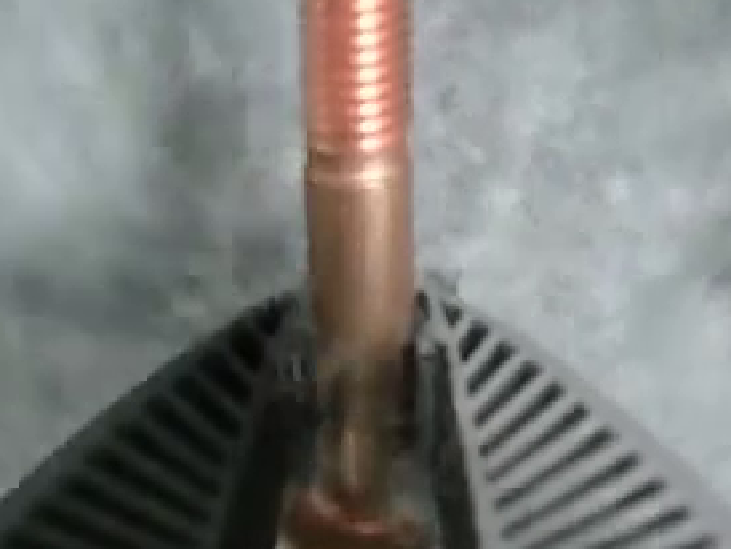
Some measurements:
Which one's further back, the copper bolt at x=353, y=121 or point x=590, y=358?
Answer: Point x=590, y=358 is the more distant one.
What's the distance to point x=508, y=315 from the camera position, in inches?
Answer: Approximately 5.3in.
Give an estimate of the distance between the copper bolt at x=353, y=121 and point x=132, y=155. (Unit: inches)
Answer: approx 1.4in
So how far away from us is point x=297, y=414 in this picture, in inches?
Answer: 4.8in from the camera.
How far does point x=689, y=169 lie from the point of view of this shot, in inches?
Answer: Looks like 4.9in.
